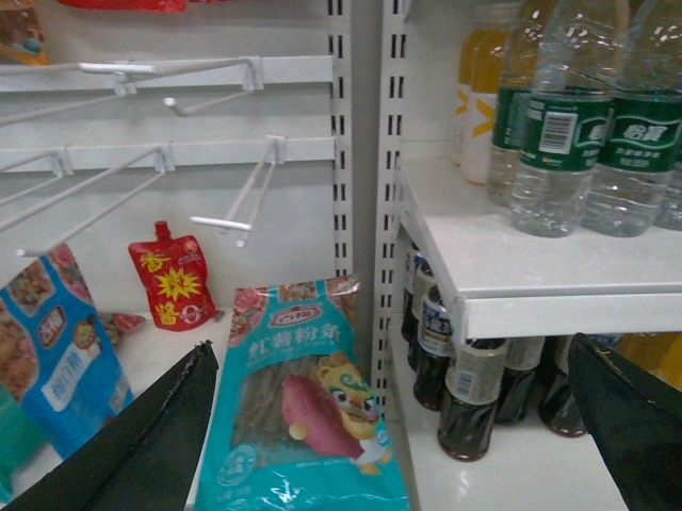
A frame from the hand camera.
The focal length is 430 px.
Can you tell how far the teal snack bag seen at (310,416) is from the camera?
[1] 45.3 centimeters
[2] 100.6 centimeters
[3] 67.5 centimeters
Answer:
1
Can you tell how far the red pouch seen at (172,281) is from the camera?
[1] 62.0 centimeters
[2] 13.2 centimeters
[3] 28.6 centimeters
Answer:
1
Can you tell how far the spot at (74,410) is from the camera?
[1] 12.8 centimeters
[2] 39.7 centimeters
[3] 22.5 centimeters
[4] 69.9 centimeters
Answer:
2
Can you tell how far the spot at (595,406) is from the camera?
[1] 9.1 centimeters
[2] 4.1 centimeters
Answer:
1
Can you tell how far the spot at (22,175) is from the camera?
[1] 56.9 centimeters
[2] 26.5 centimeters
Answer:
1
